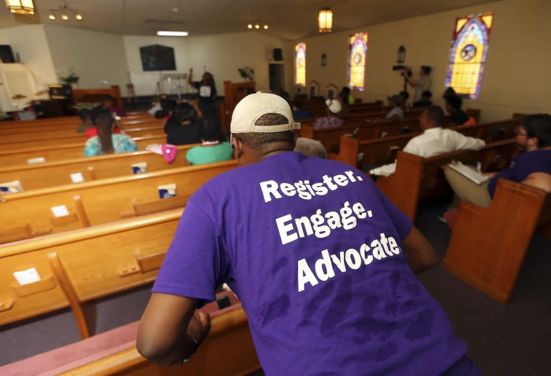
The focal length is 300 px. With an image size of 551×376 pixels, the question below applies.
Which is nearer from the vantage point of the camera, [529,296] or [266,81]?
[529,296]

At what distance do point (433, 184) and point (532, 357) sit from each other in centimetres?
152

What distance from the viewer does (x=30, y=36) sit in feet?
28.8

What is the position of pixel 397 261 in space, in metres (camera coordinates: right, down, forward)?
(0.34, 0.20, 0.82)

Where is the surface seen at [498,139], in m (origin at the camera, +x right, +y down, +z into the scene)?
(3.23, -0.71, 4.30)

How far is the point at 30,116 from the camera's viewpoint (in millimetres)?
7938

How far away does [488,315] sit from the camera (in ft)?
6.40

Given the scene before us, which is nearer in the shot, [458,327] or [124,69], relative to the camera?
[458,327]

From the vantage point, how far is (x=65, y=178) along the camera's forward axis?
2.62 m

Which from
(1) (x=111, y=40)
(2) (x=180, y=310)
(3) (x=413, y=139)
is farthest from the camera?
(1) (x=111, y=40)

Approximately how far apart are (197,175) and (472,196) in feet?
6.98

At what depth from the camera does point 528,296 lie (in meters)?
2.10

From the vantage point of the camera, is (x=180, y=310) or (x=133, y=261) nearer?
(x=180, y=310)

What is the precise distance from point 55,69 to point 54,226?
9697 mm

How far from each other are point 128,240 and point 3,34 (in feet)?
36.0

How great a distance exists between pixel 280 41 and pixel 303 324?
1370 centimetres

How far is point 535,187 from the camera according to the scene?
1.83 meters

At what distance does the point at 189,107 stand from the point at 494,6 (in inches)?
256

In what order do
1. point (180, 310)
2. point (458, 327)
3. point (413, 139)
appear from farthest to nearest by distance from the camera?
point (413, 139)
point (458, 327)
point (180, 310)

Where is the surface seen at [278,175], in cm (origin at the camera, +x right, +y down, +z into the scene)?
(1, -4, 81)

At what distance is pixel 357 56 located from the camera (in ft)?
31.7

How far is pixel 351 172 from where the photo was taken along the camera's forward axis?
0.92 meters

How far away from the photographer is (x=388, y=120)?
434cm
